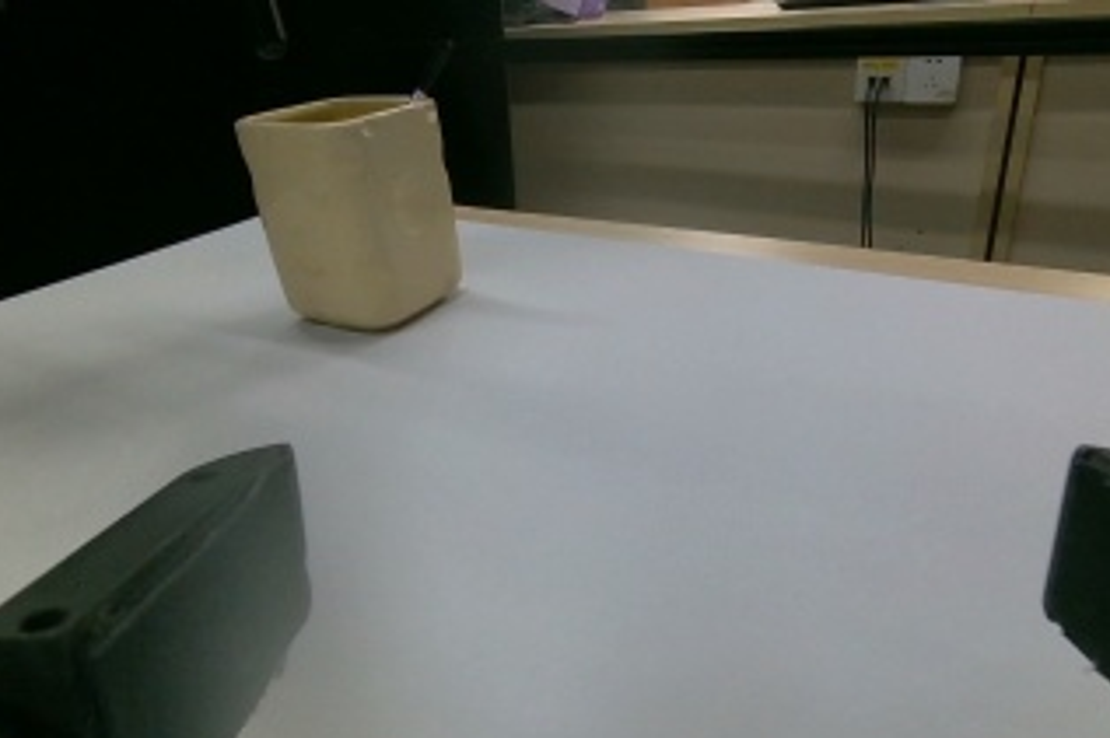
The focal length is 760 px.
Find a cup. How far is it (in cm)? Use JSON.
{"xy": [344, 166], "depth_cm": 35.8}
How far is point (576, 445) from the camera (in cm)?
29.6
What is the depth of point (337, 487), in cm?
28.4
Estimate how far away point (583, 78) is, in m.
1.621
